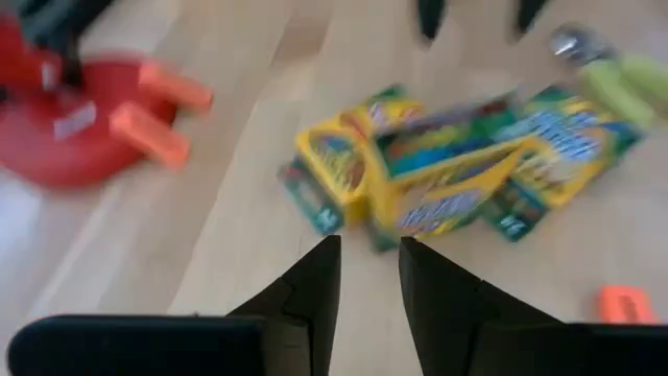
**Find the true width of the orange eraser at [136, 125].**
About 1.1 inches.

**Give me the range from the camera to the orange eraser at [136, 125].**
About 10.3 inches.

